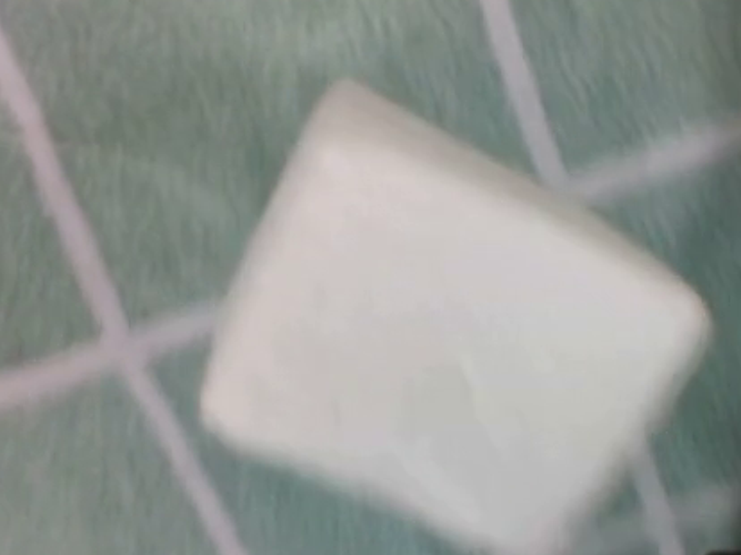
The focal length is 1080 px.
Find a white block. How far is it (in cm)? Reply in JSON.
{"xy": [442, 341], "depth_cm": 9.3}
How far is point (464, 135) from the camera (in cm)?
12.6
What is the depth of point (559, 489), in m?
0.10
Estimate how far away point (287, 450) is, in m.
0.09
